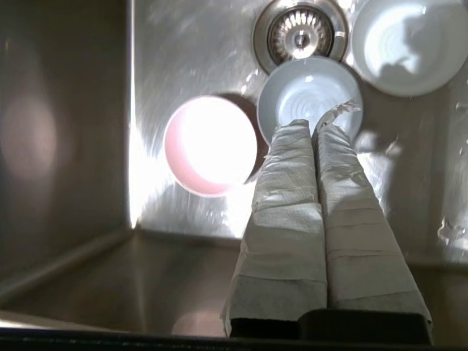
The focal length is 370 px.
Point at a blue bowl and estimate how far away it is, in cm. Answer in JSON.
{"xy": [308, 92], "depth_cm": 44.8}
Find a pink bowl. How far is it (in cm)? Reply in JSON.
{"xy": [209, 146], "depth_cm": 48.6}
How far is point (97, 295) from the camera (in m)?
0.38
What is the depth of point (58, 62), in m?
0.41
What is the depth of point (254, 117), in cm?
46.4
